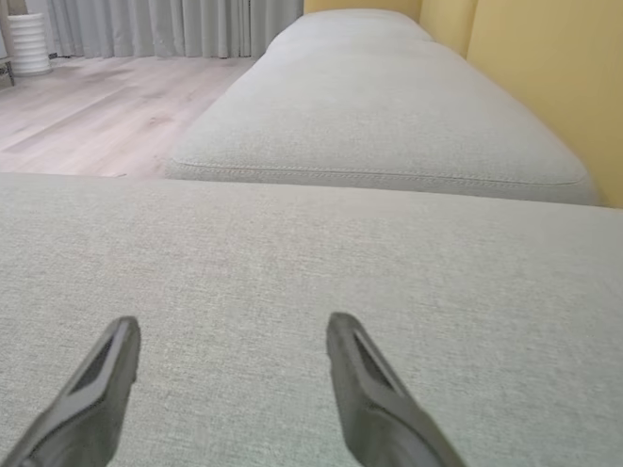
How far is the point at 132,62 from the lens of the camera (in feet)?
11.28

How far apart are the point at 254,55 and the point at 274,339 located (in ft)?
12.21

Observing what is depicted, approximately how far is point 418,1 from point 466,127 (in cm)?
222.7

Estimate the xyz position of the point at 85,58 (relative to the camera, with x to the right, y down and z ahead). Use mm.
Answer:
(-1796, -1407, 3622)

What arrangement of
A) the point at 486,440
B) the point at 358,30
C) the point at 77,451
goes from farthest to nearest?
the point at 358,30 > the point at 486,440 > the point at 77,451

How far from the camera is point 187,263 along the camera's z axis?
27.8 centimetres

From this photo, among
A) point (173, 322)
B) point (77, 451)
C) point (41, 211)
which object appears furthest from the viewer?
point (41, 211)

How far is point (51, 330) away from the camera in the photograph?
21.6 cm

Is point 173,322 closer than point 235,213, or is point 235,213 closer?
point 173,322

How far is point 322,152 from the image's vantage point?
60.4 cm

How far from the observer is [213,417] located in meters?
0.18

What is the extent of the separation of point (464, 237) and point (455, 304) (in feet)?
0.29

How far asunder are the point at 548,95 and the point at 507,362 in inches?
30.55

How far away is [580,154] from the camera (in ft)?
2.39

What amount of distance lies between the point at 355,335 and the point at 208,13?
3.88 metres

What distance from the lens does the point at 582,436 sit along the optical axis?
0.638 ft

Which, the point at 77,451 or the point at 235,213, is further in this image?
the point at 235,213

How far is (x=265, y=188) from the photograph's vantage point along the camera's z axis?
16.62 inches

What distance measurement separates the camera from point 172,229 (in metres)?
0.32

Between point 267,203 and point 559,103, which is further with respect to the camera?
point 559,103

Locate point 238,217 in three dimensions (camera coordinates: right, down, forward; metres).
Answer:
(-0.054, -0.012, 0.344)

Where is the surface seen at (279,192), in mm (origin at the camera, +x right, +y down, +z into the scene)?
(-29, -36, 417)

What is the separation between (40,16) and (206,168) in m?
3.12
